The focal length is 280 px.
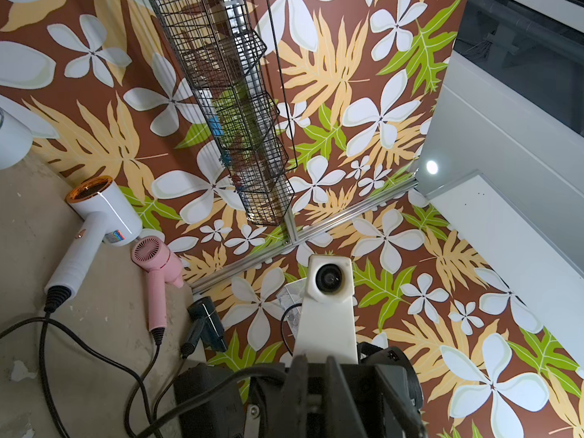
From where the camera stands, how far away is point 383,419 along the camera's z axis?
16.2cm

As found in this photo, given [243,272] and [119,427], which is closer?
[119,427]

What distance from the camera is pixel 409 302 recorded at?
0.865 meters

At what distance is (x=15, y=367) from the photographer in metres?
0.324

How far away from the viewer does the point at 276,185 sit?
77.1 cm

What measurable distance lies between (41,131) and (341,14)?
0.580 metres

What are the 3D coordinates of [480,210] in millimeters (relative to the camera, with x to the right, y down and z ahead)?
(748, -33, 1026)

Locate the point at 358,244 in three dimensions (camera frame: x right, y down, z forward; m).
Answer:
(0.252, 0.090, 1.016)

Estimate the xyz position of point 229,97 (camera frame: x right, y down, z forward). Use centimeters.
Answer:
(-12.5, -23.2, 57.6)

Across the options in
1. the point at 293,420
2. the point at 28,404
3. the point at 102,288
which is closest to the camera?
the point at 293,420

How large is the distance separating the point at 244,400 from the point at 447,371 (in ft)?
1.919

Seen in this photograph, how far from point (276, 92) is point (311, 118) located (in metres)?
0.124

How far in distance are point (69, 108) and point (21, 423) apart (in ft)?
1.413

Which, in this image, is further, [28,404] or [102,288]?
[102,288]

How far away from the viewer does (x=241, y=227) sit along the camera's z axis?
90.9 cm

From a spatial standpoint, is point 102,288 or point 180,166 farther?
point 180,166

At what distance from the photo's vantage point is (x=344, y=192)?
0.990 m

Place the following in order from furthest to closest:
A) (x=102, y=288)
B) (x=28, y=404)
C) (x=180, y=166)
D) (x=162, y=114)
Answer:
(x=180, y=166) → (x=162, y=114) → (x=102, y=288) → (x=28, y=404)

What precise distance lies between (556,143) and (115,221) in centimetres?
217.0

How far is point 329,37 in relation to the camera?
1.853 feet

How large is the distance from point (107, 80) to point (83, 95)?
0.155ft

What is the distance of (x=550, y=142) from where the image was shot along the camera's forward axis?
5.009 feet

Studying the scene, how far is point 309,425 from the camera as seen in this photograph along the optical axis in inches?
5.87
